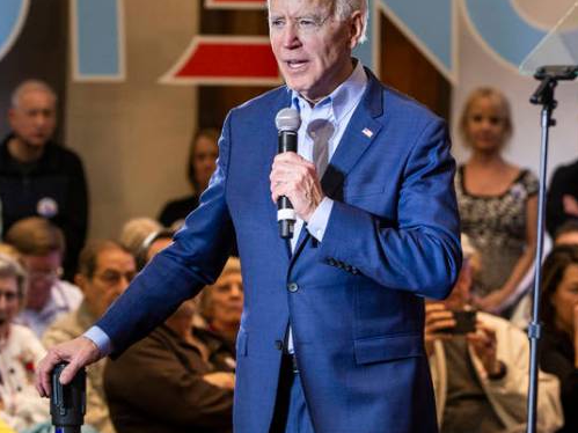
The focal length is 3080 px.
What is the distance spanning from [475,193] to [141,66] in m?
2.70

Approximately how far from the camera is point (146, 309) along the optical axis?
5125 mm

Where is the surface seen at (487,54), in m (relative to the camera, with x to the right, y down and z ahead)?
(0.90, -0.73, 13.96)

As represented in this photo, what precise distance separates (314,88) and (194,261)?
47 cm

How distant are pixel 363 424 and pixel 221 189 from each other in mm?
606

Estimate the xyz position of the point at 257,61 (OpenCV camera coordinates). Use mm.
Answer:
(-141, -695, 13831)

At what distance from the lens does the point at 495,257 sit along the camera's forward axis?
481 inches

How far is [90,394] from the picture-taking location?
30.2 feet

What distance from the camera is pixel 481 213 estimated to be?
12247mm

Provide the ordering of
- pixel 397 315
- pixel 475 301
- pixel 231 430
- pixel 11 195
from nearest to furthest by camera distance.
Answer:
pixel 397 315 < pixel 231 430 < pixel 475 301 < pixel 11 195

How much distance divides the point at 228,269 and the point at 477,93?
3.21 metres

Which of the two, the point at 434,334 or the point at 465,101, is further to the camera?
the point at 465,101

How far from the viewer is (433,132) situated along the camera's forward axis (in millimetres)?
4770

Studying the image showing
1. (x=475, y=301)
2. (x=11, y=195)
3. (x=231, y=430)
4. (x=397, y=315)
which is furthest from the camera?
(x=11, y=195)

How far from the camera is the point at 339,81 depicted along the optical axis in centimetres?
491

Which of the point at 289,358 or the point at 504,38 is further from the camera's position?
the point at 504,38

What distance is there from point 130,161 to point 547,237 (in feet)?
8.55

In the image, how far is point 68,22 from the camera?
46.7ft

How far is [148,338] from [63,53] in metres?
5.80

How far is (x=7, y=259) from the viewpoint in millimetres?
9090

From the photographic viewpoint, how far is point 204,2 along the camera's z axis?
560 inches

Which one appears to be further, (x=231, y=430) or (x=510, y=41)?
(x=510, y=41)

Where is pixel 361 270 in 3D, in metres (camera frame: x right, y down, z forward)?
(0.11, 0.08, 4.53)
